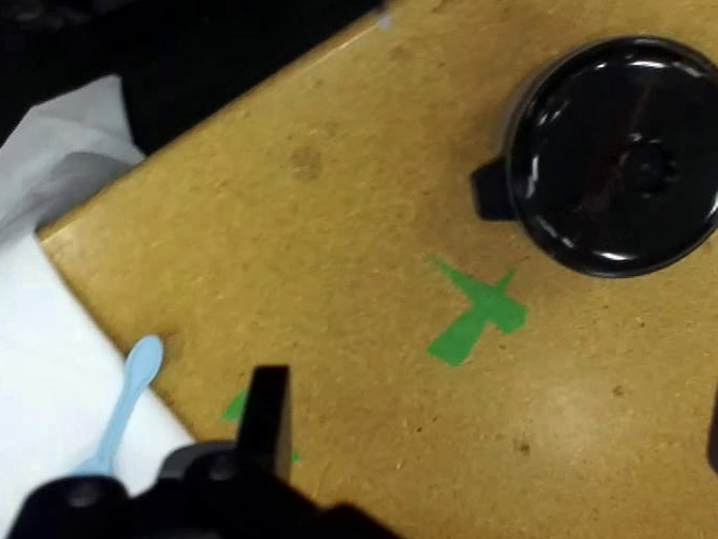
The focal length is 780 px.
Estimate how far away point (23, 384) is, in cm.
50.1
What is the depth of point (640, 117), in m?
0.389
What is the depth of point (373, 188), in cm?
47.2
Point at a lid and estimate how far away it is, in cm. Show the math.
Position in the image: (628, 134)
Opposite edges: (617, 39), (634, 275)
Size in the image = √((634 − 617)² + (275 − 39)²) = 237 px
True size ≈ 12.1 cm
Distance from the camera = focal length × true size / size in the image = 780 × 12.1 / 237 = 39.8 cm
